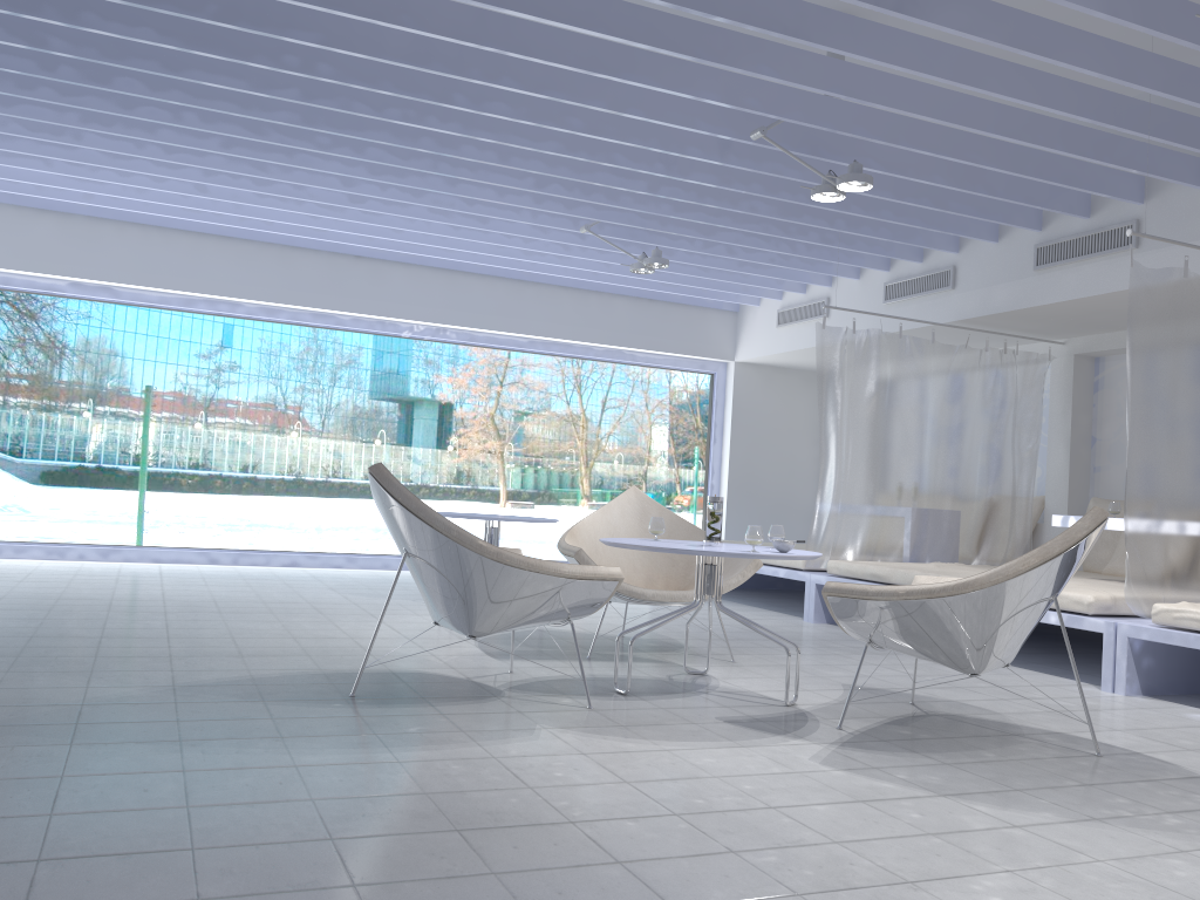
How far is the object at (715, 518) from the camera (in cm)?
391.0
